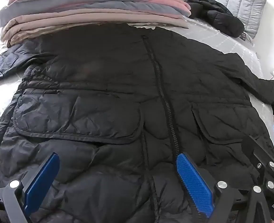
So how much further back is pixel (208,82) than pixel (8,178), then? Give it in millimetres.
228 millimetres.

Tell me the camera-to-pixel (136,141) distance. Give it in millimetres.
205 millimetres.

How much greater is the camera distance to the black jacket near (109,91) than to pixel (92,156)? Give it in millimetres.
87 millimetres.

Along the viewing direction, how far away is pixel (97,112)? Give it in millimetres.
216 millimetres.

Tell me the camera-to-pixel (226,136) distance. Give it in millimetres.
239 millimetres.

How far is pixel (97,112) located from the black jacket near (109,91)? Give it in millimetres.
57 millimetres.

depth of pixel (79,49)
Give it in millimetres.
327 millimetres.

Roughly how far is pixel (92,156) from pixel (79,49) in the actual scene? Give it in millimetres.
283 millimetres.

